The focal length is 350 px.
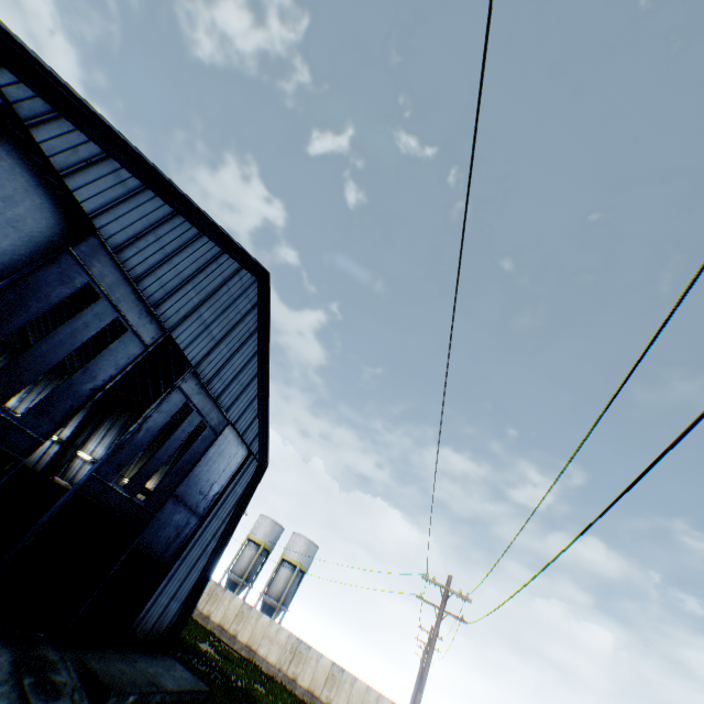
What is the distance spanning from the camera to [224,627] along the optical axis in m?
36.3

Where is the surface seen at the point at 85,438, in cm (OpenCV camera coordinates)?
(-2176, 705, 2872)

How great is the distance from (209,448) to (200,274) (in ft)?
29.8

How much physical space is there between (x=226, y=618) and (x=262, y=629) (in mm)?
4198

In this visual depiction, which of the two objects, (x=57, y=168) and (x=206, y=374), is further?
(x=206, y=374)

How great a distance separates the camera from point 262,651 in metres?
34.6

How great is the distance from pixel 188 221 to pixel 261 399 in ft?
37.4

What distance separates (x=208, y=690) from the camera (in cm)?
1845

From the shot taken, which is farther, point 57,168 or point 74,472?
point 74,472

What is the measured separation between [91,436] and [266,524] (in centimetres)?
2759

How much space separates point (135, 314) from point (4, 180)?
5.05 metres

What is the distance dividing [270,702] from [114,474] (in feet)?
73.7

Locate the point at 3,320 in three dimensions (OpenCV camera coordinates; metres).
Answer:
(-9.76, -0.88, 9.87)

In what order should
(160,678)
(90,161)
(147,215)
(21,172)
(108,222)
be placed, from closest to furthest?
(21,172), (90,161), (108,222), (147,215), (160,678)

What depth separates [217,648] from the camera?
3055cm

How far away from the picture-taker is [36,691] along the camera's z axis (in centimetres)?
1077

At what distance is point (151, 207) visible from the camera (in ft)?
42.4

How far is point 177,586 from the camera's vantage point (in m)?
19.5

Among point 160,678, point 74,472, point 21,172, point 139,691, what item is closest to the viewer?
point 21,172

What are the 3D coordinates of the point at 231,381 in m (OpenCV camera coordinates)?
(-6.57, 1.59, 19.20)

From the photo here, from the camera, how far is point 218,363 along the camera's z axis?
17984 millimetres

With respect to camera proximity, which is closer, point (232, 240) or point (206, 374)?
point (232, 240)

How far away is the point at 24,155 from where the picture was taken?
988cm
